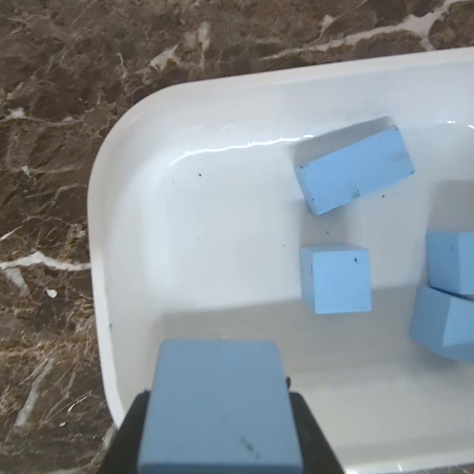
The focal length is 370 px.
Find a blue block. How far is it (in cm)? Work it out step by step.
Pixel: (219, 453)
Edges: (142, 436), (297, 436)
Apparent span = 297 − 142 = 155 px
Physical span ≈ 2.9 cm
Depth = focal length × physical span / apparent span = 370 × 2.9 / 155 = 6.9 cm
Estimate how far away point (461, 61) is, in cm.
15.9
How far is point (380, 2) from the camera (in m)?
0.228
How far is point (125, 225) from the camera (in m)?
0.214
